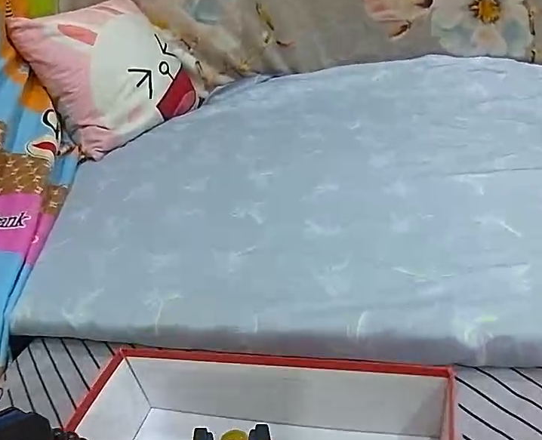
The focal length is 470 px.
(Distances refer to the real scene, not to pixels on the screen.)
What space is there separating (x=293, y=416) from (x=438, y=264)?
182 mm

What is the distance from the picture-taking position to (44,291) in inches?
18.20

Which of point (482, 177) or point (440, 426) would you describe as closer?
point (440, 426)

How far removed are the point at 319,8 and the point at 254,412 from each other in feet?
2.946

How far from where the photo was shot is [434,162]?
0.566 m

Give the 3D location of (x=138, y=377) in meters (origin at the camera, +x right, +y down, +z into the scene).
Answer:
(-0.099, 0.115, 0.323)

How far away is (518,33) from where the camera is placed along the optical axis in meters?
0.864

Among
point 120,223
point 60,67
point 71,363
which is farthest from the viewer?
point 60,67

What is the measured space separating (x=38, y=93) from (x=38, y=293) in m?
0.542

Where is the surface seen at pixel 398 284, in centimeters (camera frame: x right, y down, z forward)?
(10.4, 4.9, 36.8)

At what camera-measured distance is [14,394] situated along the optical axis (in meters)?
0.379

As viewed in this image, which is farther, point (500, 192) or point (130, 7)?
point (130, 7)

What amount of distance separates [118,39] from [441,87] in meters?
0.642

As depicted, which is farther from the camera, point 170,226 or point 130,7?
point 130,7

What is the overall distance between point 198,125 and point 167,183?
26.8 cm

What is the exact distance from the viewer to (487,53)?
3.026ft

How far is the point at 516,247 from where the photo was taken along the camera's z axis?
0.385m

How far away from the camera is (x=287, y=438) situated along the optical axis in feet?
0.960

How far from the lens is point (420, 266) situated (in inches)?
15.13

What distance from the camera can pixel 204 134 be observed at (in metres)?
0.824

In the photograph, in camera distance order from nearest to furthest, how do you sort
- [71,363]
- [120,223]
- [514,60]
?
1. [71,363]
2. [120,223]
3. [514,60]

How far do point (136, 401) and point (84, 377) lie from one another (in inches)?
3.58

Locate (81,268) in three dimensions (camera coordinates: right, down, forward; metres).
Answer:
(-0.209, 0.048, 0.489)
